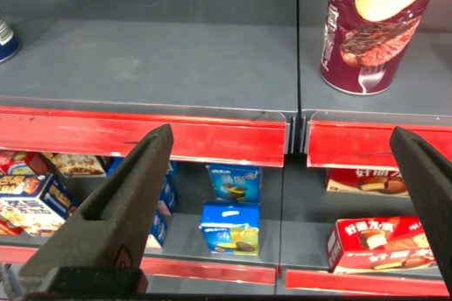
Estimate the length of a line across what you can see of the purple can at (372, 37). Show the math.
Actual size ≈ 6.2 cm
Edges: (324, 33), (408, 41)
Size in the image = √((408 − 324)² + (41 − 33)²) = 84 px
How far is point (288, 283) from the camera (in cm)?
57.0
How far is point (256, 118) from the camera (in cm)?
23.5
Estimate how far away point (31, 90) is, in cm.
25.7
